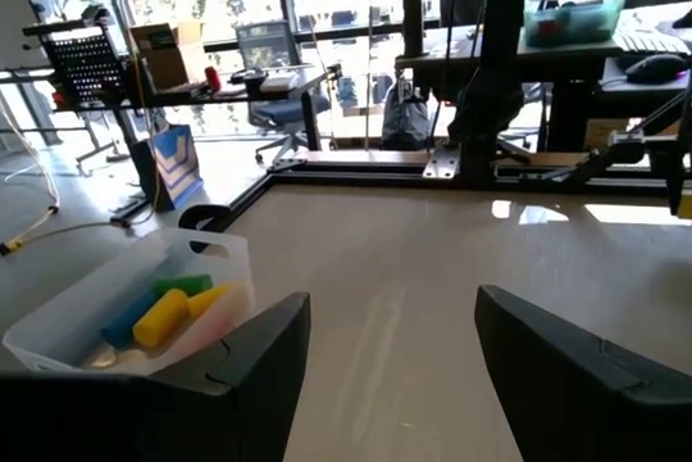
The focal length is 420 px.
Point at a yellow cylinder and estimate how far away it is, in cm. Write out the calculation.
Pixel: (160, 321)
Edge pixels: (139, 343), (184, 294)
Span in pixels = √((184 − 139)² + (343 − 294)²) = 67 px
Physical span ≈ 6.4 cm
Distance = focal length × physical span ÷ span in pixels = 420 × 6.4 ÷ 67 = 40.1 cm
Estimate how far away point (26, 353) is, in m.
0.326
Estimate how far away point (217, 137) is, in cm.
366.9
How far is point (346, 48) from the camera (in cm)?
330.0
